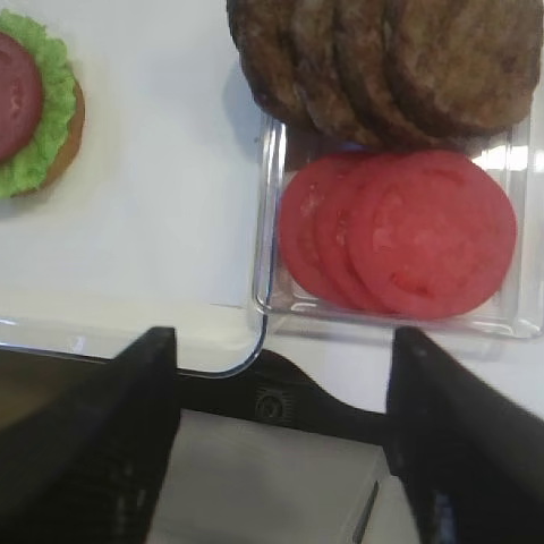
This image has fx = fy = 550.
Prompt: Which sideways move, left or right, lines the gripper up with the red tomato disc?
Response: right

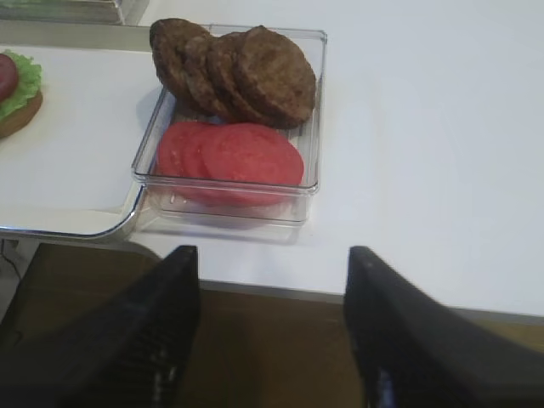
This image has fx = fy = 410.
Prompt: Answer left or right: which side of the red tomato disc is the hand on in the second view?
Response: right

